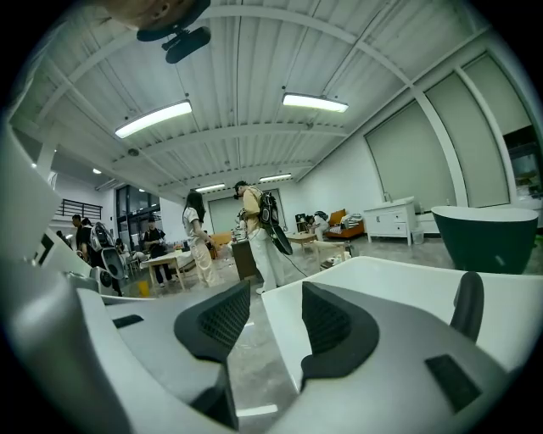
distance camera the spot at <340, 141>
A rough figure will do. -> About 304 centimetres
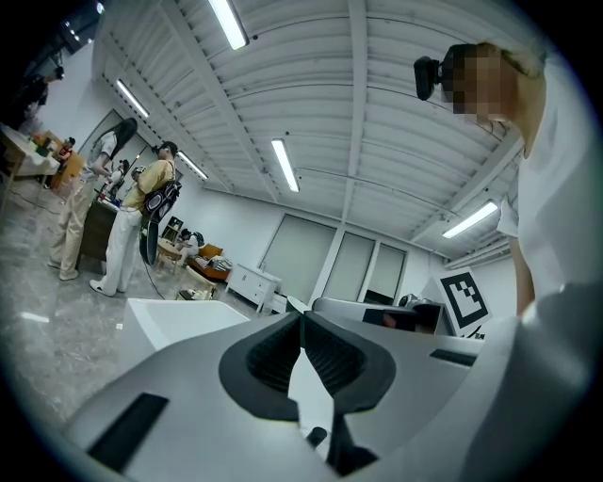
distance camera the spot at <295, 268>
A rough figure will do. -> About 356 centimetres
